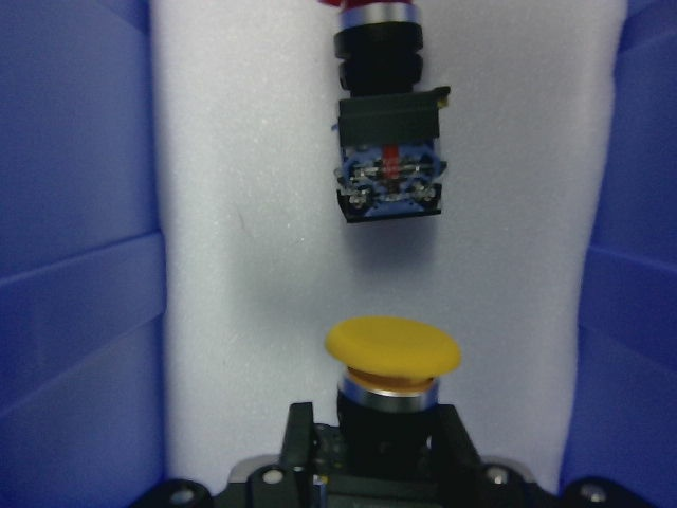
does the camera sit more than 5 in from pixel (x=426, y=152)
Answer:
Yes
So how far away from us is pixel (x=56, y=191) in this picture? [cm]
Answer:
About 15.1 cm
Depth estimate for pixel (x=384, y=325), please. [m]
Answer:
About 0.179 m
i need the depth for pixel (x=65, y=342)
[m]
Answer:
About 0.158 m
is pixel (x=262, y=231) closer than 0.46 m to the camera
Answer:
Yes
